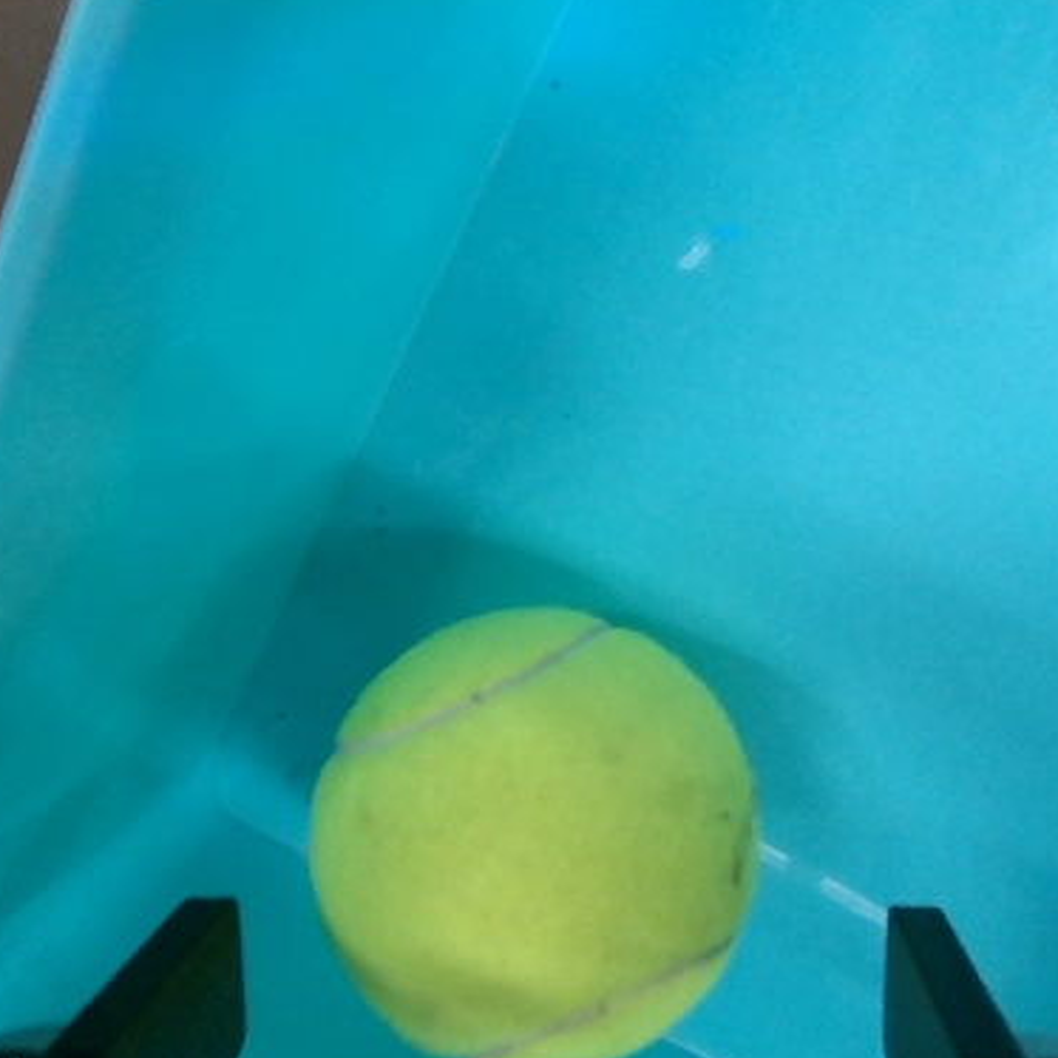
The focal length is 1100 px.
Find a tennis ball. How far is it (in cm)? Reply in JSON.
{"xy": [534, 835], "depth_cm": 14.2}
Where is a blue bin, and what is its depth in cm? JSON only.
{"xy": [1008, 273], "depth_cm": 16.8}
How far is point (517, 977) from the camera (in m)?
0.141
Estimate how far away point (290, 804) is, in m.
0.203
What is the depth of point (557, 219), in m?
0.170
